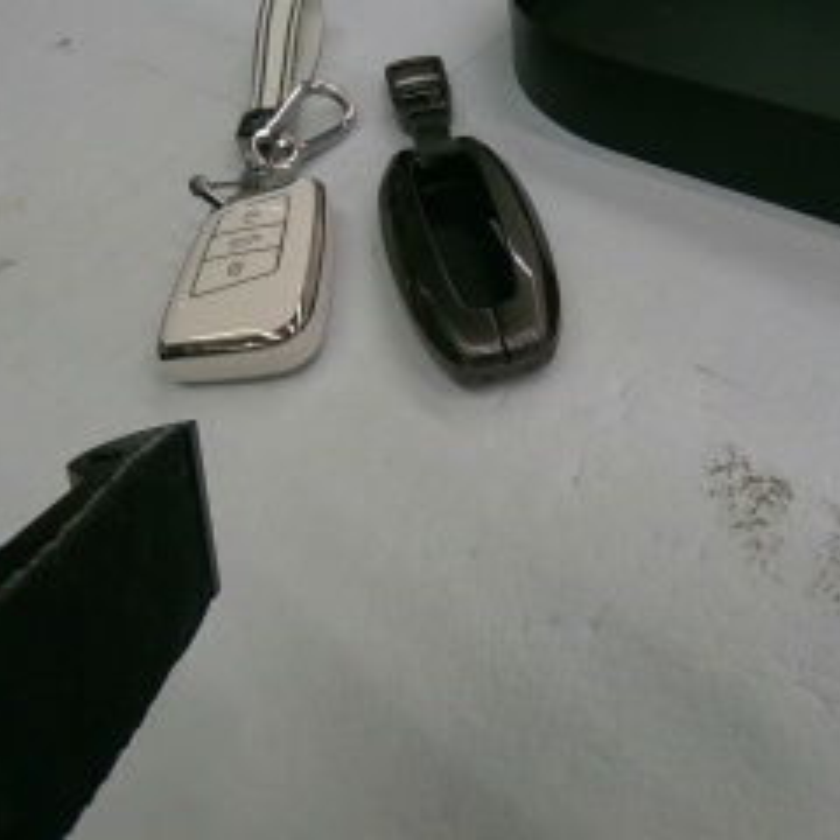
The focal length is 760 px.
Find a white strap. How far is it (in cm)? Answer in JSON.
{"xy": [285, 71], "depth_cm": 26.6}
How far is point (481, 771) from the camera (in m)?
0.131
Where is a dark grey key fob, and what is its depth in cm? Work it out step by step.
Location: (460, 225)
Opposite edges: (387, 241), (523, 196)
Size in the image = sqrt((523 - 387)^2 + (241 - 196)^2) = 143 px
True size: about 3.8 cm
Depth = focal length * true size / size in the image = 760 * 3.8 / 143 = 20.2 cm
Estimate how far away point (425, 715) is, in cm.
13.8
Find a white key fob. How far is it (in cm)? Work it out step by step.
Location: (250, 302)
Opposite edges: (180, 280), (323, 280)
Size in the image = 323 - 180 = 143 px
True size: about 3.8 cm
Depth = focal length * true size / size in the image = 760 * 3.8 / 143 = 20.2 cm
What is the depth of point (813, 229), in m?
0.207
